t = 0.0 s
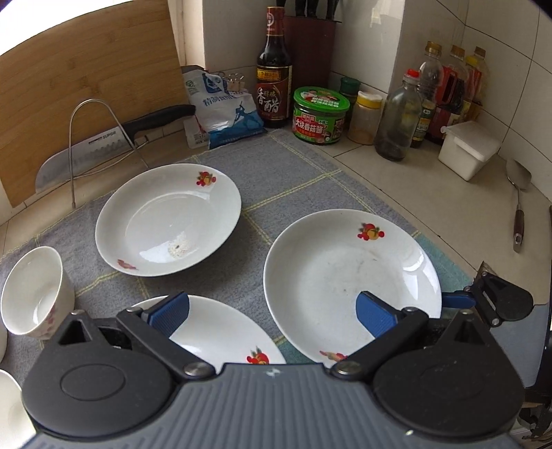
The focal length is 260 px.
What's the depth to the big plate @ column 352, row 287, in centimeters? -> 25.2
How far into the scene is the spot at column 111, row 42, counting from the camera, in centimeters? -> 25.9
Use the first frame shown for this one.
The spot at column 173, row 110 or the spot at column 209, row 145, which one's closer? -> spot at column 173, row 110
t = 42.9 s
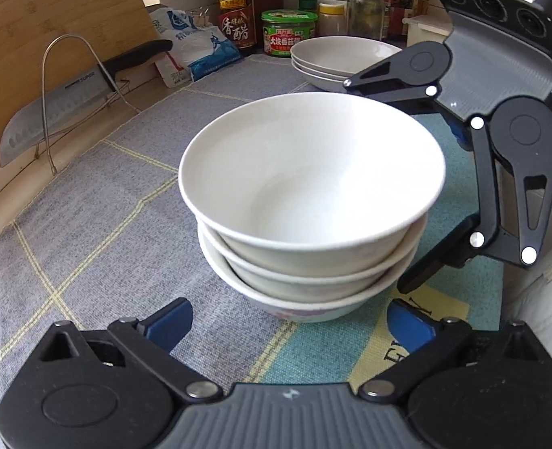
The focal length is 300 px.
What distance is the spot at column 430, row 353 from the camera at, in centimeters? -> 7.2
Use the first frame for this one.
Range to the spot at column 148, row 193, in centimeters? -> 32.1
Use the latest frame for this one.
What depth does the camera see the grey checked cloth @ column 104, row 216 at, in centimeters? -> 23.1
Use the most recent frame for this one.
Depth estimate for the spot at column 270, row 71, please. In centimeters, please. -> 43.0
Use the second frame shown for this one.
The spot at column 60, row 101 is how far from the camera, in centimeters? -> 27.7
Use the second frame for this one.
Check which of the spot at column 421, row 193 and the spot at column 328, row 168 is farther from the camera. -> spot at column 328, row 168
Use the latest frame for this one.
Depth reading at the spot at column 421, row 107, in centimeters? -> 16.3
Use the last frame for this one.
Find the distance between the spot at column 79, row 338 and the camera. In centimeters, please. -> 7.6
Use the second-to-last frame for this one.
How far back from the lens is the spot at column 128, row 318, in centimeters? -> 8.4
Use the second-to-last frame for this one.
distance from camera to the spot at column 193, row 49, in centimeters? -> 42.0
